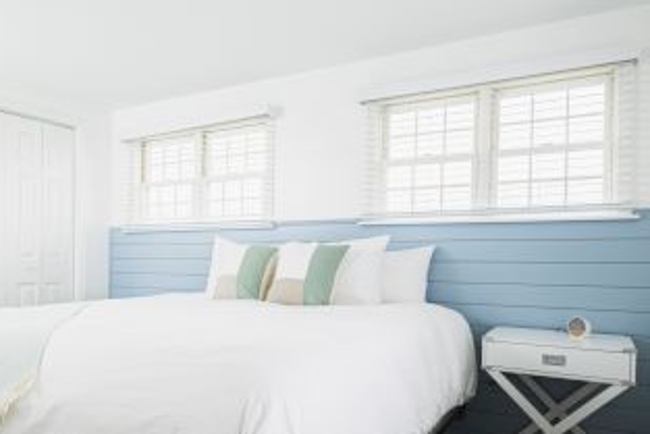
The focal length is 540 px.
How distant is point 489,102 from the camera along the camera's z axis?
3.28 metres

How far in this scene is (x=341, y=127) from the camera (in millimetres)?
3692

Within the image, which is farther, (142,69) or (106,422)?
(142,69)

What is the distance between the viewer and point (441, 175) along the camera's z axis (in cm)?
338

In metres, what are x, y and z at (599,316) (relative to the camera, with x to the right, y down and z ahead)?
(1.38, 0.52, 2.87)

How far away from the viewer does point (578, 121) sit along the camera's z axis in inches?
122

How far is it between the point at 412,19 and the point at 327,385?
7.39 ft

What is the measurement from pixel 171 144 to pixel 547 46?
9.42ft

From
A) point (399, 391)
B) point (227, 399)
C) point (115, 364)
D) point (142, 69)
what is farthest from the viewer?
point (142, 69)

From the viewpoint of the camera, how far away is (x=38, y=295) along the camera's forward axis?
4.13 metres

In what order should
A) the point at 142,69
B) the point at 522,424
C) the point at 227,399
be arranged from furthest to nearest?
the point at 142,69
the point at 522,424
the point at 227,399

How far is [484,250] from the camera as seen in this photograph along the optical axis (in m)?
3.14

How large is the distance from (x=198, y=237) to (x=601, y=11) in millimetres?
2913

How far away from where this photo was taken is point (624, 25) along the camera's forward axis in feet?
9.85

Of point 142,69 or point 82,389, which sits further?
point 142,69

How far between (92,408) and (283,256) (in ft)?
5.70

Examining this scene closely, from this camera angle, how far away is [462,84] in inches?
129

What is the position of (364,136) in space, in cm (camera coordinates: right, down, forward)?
(23, -50, 359)

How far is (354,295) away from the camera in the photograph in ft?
9.49

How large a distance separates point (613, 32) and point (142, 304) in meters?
2.78

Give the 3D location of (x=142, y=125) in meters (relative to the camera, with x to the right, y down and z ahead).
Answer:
(-1.58, -0.77, 4.62)

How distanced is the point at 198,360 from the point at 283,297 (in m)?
1.42

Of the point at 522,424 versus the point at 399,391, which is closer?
the point at 399,391
